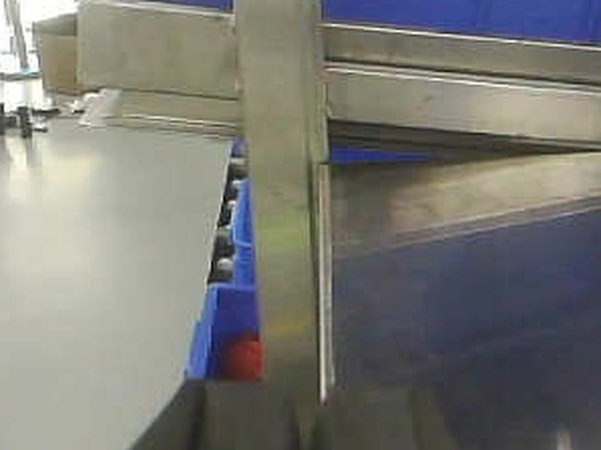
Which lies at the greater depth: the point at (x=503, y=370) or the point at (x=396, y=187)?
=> point at (x=396, y=187)
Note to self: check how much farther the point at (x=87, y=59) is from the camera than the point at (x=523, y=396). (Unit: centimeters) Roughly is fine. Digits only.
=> 33
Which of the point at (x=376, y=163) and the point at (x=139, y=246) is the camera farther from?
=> point at (x=139, y=246)
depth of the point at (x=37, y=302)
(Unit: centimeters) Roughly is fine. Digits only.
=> 229
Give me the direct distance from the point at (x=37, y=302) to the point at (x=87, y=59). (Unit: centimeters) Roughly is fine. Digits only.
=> 162
